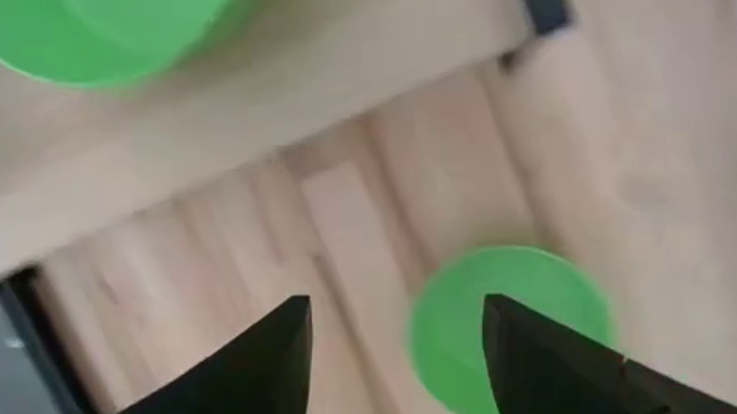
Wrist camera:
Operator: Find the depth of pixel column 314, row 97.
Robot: approx. 8 inches
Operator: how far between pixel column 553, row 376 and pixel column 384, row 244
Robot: approx. 11 inches
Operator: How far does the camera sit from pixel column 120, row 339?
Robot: approx. 16 inches
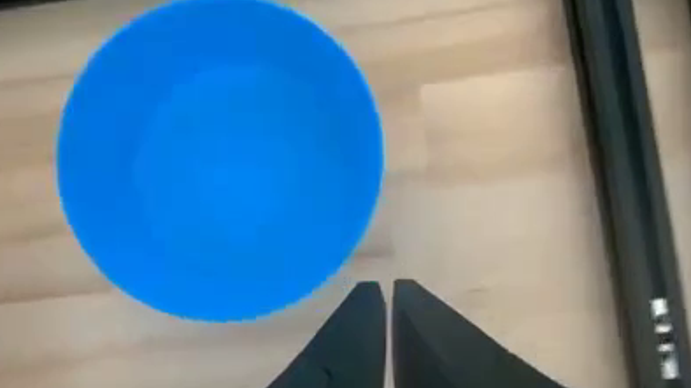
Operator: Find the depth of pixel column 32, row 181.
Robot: approx. 10 inches
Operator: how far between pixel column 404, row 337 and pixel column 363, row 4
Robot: approx. 8 inches
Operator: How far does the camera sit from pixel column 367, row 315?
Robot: approx. 3 inches
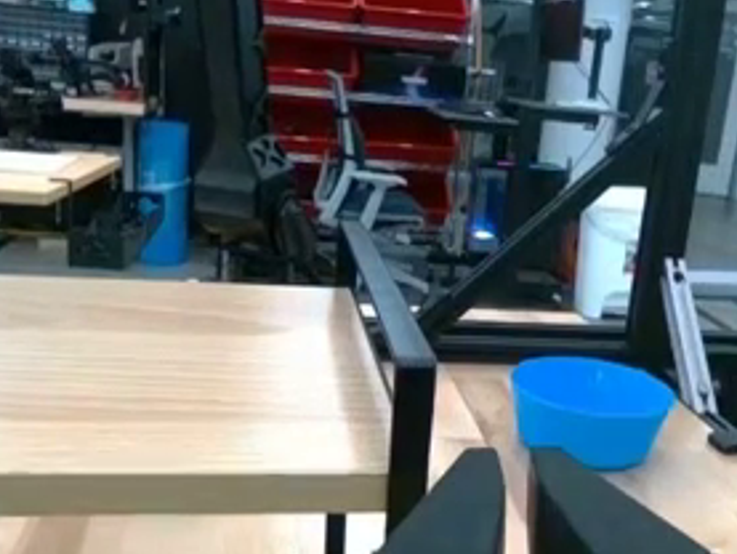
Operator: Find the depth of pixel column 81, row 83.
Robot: approx. 160 inches
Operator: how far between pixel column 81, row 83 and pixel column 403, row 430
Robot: approx. 164 inches
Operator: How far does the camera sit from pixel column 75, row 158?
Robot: approx. 93 inches
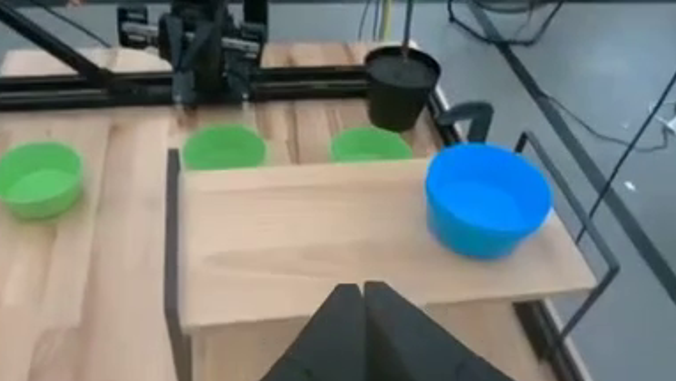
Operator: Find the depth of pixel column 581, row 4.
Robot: approx. 128 inches
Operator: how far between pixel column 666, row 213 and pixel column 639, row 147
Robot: approx. 14 inches
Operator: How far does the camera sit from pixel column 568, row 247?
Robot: approx. 23 inches
